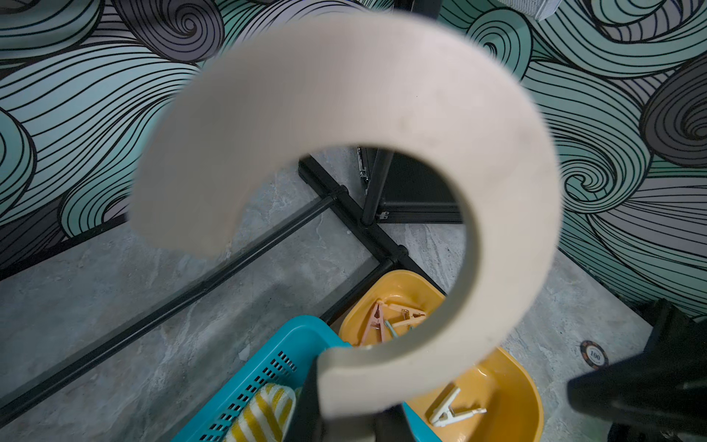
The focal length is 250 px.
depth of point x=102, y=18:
0.31 meters.
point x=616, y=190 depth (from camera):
0.44 meters.
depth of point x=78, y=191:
0.40 meters.
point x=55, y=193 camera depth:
0.38 meters.
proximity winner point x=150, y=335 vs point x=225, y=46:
Point x=150, y=335.
